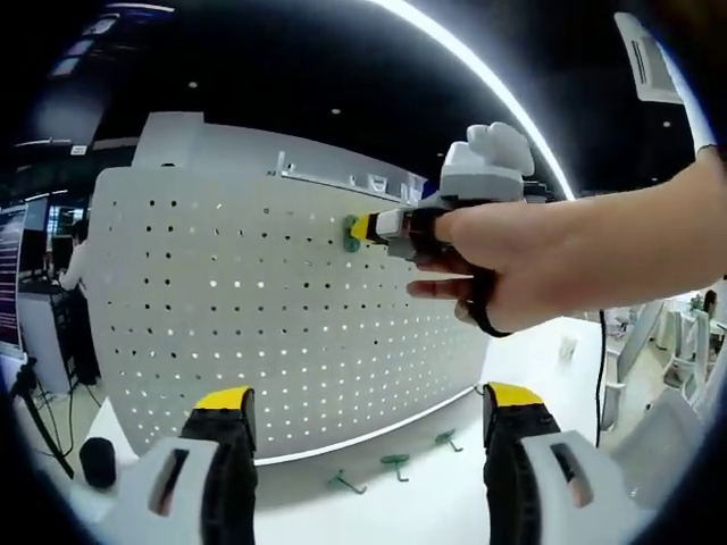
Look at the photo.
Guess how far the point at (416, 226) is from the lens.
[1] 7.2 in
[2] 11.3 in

1

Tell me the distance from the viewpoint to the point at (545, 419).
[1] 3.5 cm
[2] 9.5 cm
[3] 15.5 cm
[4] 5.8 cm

4

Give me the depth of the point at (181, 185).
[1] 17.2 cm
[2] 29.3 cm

1

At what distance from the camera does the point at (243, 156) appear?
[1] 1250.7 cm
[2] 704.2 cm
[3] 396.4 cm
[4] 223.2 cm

4

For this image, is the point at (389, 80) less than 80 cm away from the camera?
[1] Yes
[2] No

2

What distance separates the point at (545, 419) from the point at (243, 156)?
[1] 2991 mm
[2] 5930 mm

1

